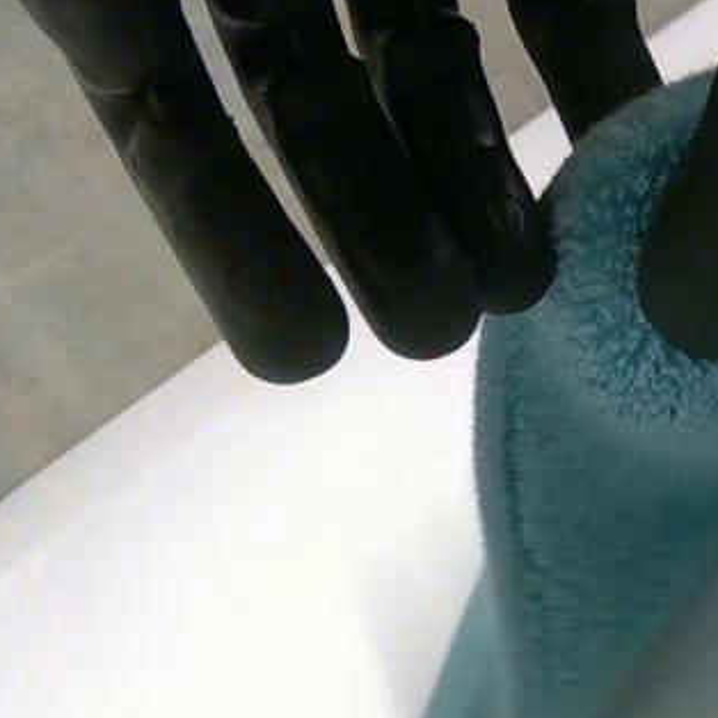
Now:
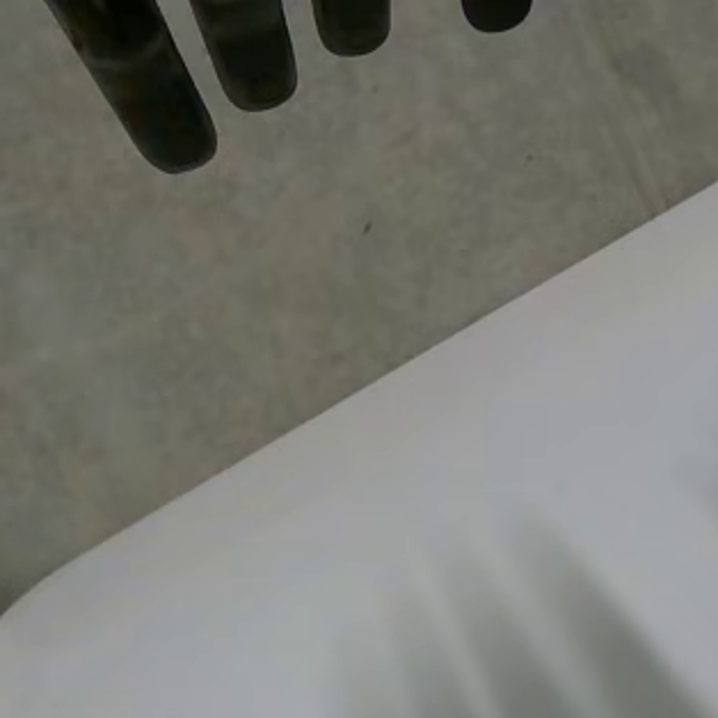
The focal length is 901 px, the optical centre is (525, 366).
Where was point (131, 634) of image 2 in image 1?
[77, 543]
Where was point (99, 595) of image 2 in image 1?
[47, 513]
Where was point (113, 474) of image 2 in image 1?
[47, 401]
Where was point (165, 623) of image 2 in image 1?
[107, 530]
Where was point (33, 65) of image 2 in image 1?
out of view
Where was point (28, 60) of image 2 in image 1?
out of view
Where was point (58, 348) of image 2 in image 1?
out of view
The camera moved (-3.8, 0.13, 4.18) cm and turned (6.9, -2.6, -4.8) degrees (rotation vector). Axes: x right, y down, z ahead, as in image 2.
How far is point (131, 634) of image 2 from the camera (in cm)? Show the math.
Match in image 1: (77, 543)
Lens distortion: small
Without the rotation = (77, 543) rotated by (-6.9, 2.6, 4.8) degrees = (97, 616)
Disparity in x = 97 - 131 = -34 px
Pixels from centre = 97 - 525 = -428 px
Depth = (focal length * move right - pixels from centre * move ahead) / disparity = (901 * (-3.8) - (-428) * 4.18) / (-34) = (-3423.8 - (-1789.04)) / (-34) = -1634.76 / (-34) = 48.1 cm
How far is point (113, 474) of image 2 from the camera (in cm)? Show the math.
Match in image 1: (47, 401)
Lens distortion: small
Without the rotation = (47, 401) rotated by (-6.9, 2.6, 4.8) degrees = (88, 470)
Disparity in x = 88 - 113 = -25 px
Pixels from centre = 88 - 525 = -437 px
Depth = (focal length * move right - pixels from centre * move ahead) / disparity = (901 * (-3.8) - (-437) * 4.18) / (-25) = (-3423.8 - (-1826.66)) / (-25) = -1597.14 / (-25) = 63.9 cm
